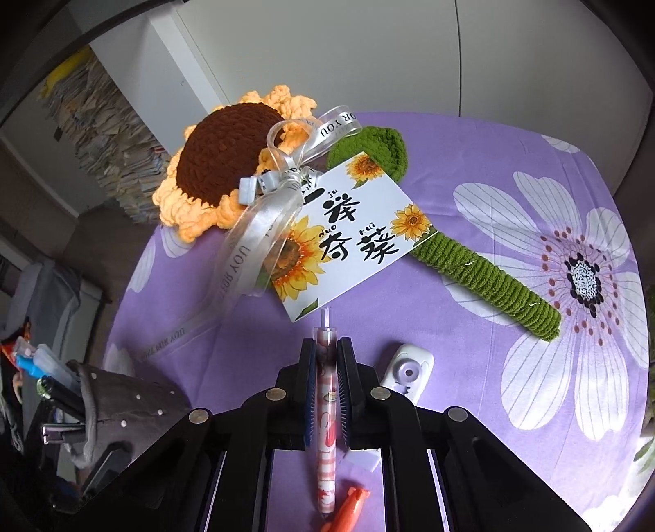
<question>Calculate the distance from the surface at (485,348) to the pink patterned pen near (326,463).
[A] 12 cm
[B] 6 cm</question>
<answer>A</answer>
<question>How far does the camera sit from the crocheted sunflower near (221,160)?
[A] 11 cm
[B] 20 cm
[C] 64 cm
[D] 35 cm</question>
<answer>B</answer>
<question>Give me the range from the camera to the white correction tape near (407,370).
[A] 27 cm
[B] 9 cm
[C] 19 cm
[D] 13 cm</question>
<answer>D</answer>
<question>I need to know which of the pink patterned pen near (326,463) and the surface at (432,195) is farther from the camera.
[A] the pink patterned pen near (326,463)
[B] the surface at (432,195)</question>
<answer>B</answer>
